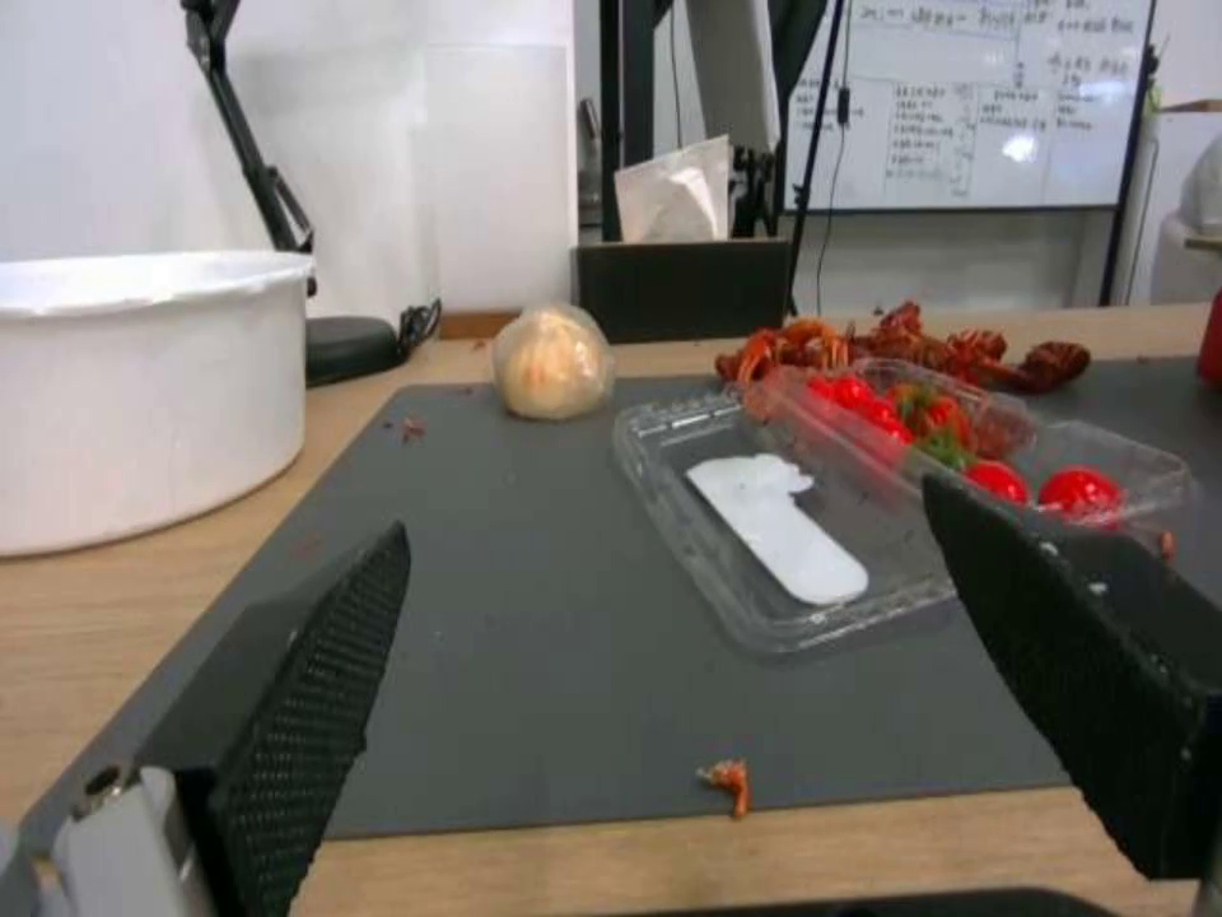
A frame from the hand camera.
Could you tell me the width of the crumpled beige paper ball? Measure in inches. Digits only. 3.5
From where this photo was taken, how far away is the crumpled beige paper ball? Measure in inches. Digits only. 17.0
